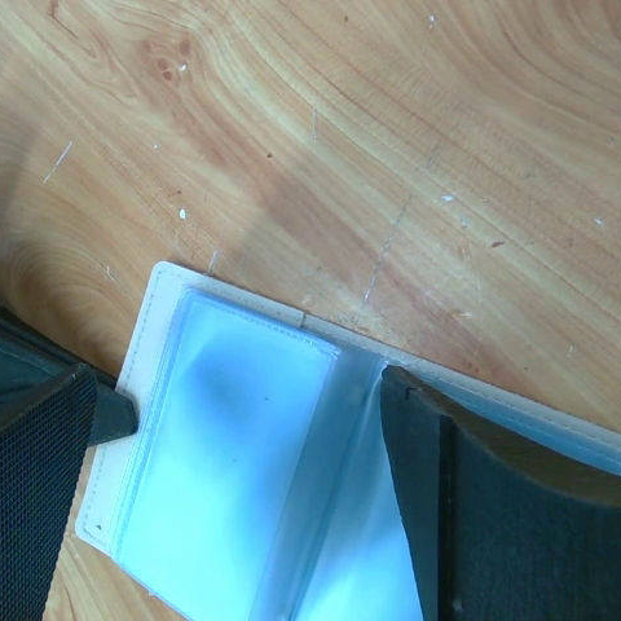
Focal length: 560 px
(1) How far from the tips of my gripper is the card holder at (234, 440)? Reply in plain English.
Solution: The card holder at (234, 440) is located 23 millimeters from the end effector's fingertips.
